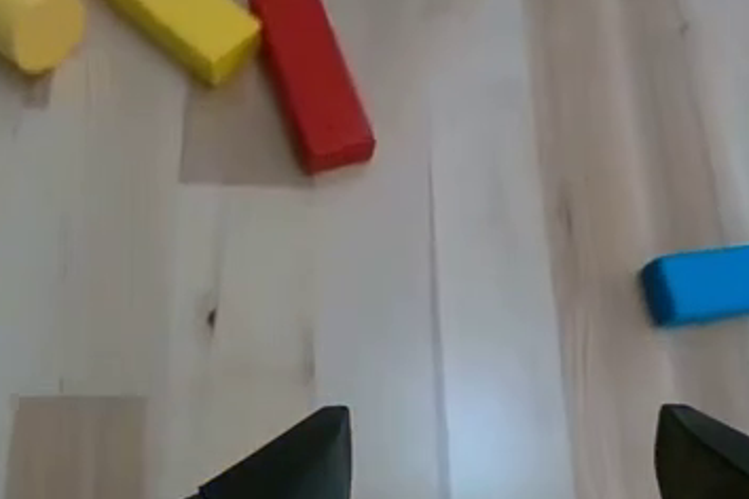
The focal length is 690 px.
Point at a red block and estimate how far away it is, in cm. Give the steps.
Pixel: (312, 66)
Endpoints: (272, 83), (344, 57)
Apparent size = √((344 - 272)² + (83 - 57)²) = 77 px
Actual size ≈ 2.7 cm
Distance = focal length · actual size / apparent size = 690 · 2.7 / 77 = 24.2 cm
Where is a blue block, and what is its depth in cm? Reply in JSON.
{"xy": [739, 282], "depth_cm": 25.7}
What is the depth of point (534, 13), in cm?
29.1
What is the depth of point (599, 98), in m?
0.286
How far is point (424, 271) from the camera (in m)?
0.246
